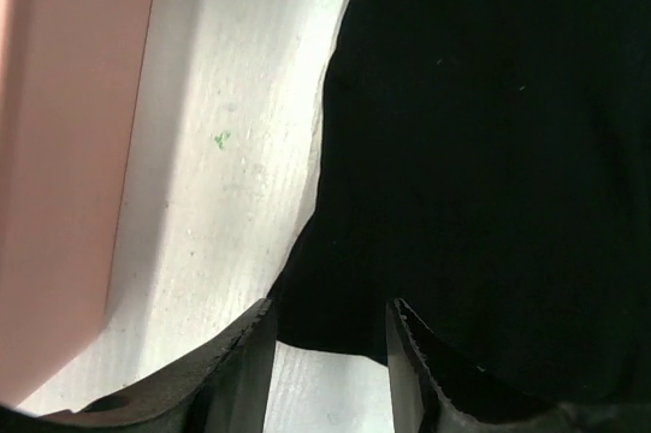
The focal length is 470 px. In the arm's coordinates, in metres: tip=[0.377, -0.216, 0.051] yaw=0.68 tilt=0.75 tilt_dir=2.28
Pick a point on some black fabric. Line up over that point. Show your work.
Black fabric: at (528, 137)
Spot straight below the gripper: (339, 283)
Error right in the picture: about 0.071 m
Error up in the picture: about 0.056 m
Picture right, in the arm's axes = (cos(yaw), sin(yaw)) = (cos(0.68), sin(0.68)) = (0.778, 0.629)
Picture up, in the arm's axes = (-sin(yaw), cos(yaw)) = (-0.629, 0.778)
Move = error right * picture right + error up * picture up = 0.071 * (0.778, 0.629) + 0.056 * (-0.629, 0.778) = (0.020, 0.088) m
Target = tip + move = (0.377, -0.216) + (0.020, 0.088) = (0.397, -0.128) m
Distance to move = sqrt(0.020^2 + 0.088^2) = 0.090 m
Lined up already (within 0.02 m)? 0.090 >= 0.02, so no
